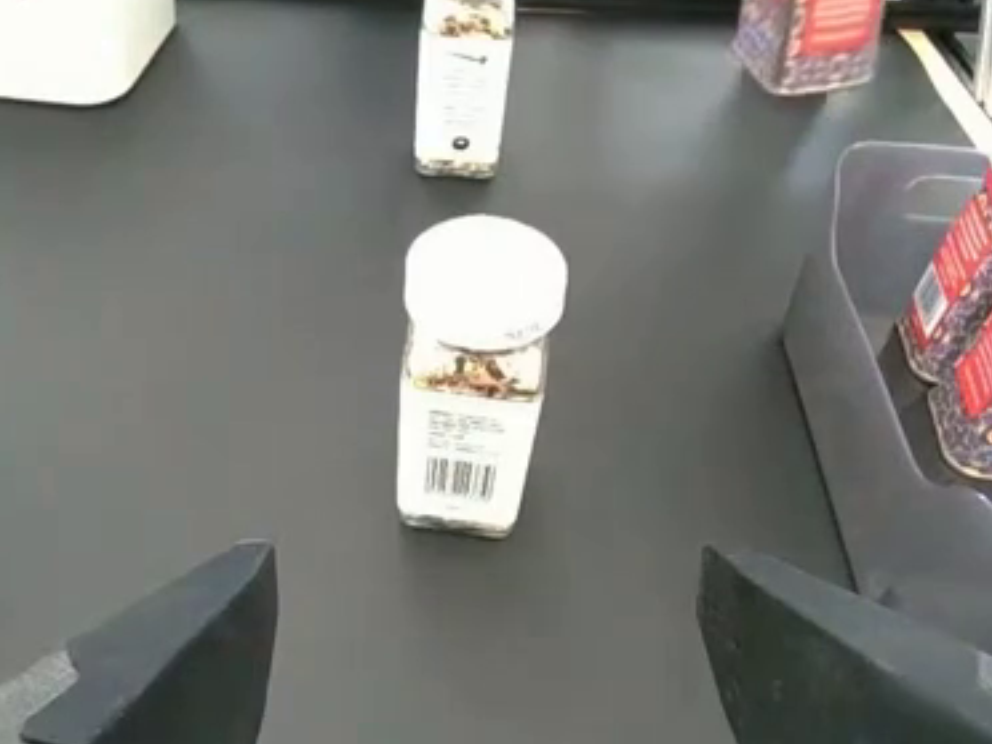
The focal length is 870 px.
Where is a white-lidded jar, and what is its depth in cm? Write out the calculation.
Location: (486, 265)
Opposite edges: (404, 373), (545, 379)
Size in pixels = √((545 - 404)² + (379 - 373)²) = 141 px
Physical size ≈ 4.1 cm
Depth = focal length × physical size / size in pixels = 870 × 4.1 / 141 = 25.3 cm
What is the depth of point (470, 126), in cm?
42.4
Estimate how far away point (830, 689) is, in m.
0.08
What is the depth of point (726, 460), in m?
0.34
